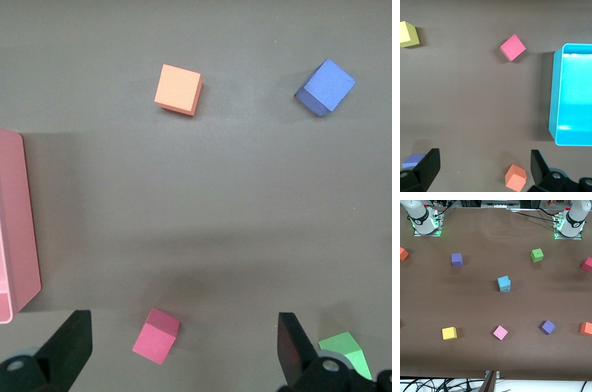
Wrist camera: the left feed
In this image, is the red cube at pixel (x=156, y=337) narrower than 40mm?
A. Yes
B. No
B.
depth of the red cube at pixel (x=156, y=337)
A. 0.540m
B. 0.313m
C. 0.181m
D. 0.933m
A.
